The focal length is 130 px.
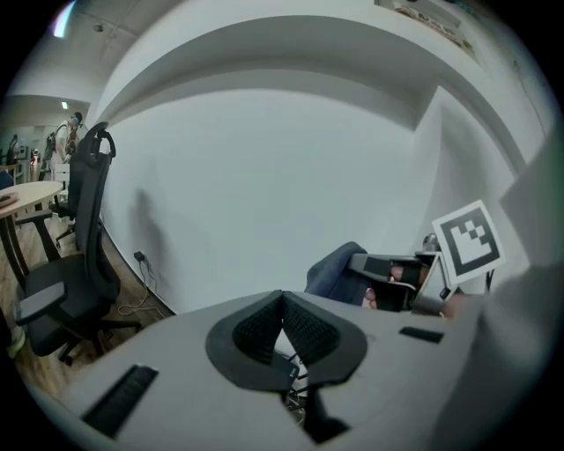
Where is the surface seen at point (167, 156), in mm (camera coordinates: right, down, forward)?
(-515, -310, 447)

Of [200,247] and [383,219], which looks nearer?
[383,219]

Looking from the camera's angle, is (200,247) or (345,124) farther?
(200,247)

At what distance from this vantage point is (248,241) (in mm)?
426

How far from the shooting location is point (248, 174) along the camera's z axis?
38.2 centimetres

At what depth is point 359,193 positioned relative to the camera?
317mm

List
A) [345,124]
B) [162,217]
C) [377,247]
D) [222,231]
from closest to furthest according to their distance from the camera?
[345,124] < [377,247] < [222,231] < [162,217]

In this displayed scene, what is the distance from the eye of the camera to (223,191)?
1.357 ft

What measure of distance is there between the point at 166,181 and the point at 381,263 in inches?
30.01

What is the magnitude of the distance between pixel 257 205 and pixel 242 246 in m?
0.15

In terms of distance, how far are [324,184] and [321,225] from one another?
0.372ft

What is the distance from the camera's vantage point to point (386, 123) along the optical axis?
9.92 inches

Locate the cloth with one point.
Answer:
(338,268)

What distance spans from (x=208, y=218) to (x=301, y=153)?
38.1cm

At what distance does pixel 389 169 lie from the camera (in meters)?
0.28

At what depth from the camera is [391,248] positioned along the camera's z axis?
30.3 cm

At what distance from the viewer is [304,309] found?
0.251ft

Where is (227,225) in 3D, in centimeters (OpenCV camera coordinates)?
(-18.6, 0.0, 43.2)
